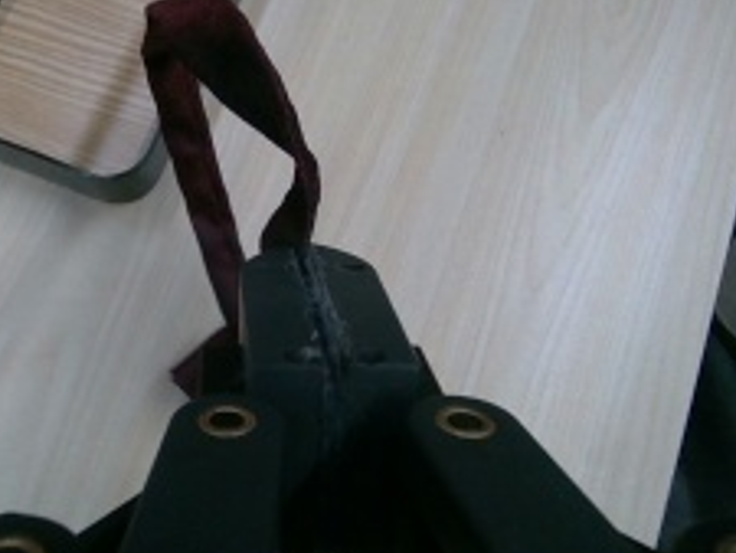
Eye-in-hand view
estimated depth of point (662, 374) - 302 mm
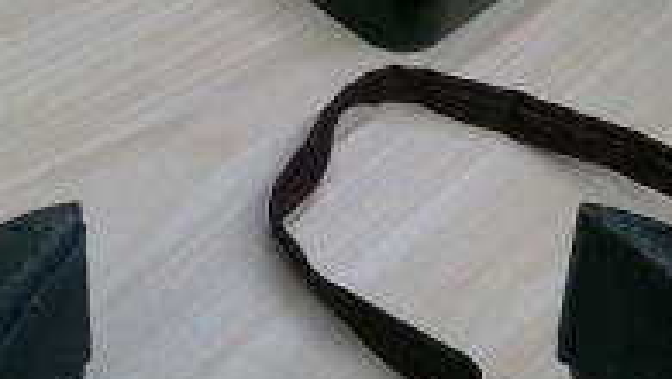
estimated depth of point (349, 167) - 221 mm
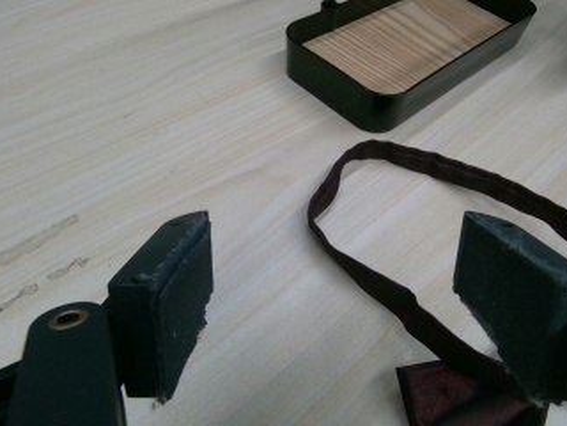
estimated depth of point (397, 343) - 168 mm
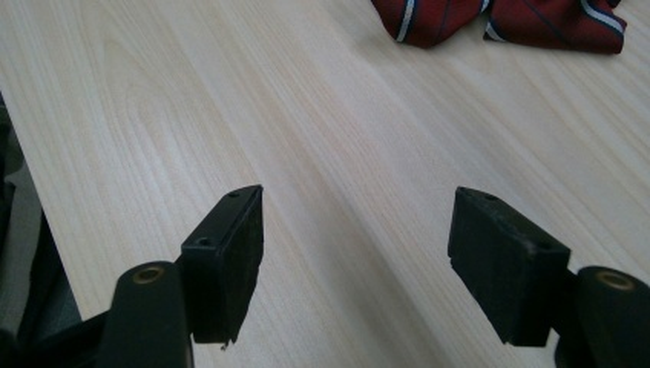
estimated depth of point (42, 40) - 206 mm
